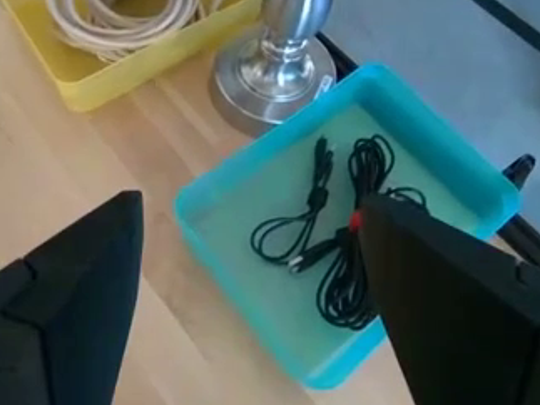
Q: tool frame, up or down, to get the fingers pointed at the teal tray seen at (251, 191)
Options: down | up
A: down
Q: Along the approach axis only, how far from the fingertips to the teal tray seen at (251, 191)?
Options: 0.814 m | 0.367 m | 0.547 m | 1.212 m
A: 0.367 m
